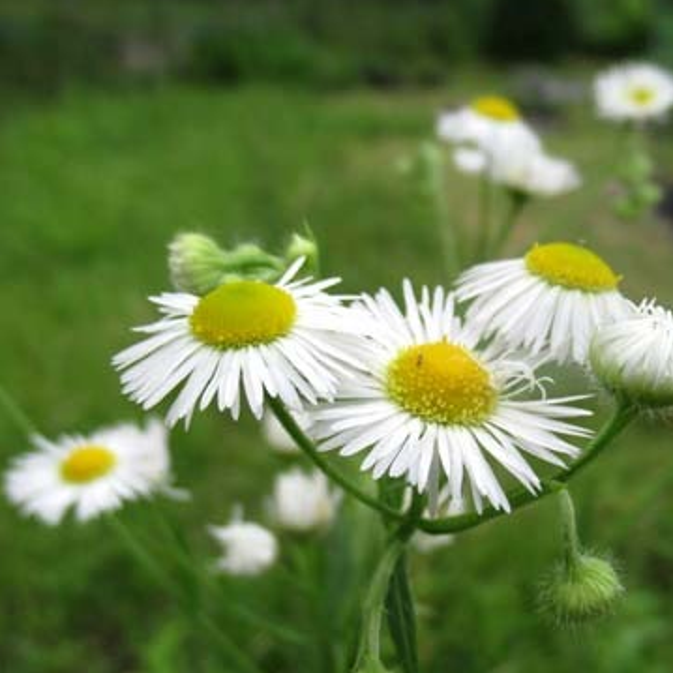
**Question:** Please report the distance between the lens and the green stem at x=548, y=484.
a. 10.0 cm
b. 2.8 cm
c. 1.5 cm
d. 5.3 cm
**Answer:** a

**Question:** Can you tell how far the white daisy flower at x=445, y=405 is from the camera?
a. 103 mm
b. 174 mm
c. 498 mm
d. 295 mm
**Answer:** a

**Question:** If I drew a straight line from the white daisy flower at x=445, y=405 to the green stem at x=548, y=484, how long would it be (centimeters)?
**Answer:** 1.0 cm.

